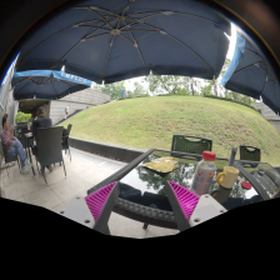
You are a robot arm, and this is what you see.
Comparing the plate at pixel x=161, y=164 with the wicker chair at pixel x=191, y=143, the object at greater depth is the wicker chair.
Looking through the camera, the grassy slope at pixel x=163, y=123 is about 3.94 metres away.
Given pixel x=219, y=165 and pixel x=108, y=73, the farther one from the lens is pixel x=108, y=73.
